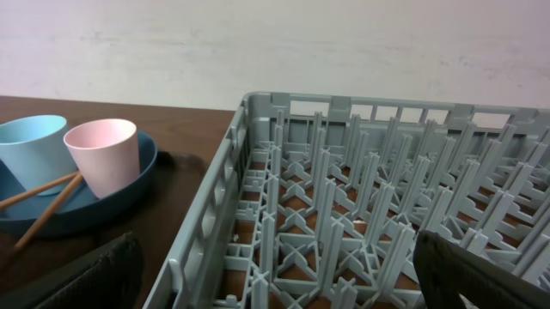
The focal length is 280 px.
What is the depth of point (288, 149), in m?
0.441
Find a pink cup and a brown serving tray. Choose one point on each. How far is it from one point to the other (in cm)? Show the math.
Pink cup: at (101, 134), depth ≈ 34.0 cm
Brown serving tray: at (153, 218), depth ≈ 32.9 cm
Offset in the image plane ≈ 12.2 cm
Depth offset = 34.0 - 32.9 = 1.1 cm
Total distance = sqrt(offset in the image plane^2 + depth offset^2) = sqrt(12.2^2 + 1.1^2) = 12.2 cm
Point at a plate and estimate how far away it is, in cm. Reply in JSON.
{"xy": [84, 210], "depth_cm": 27.8}
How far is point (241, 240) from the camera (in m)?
0.304
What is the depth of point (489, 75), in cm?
51.6
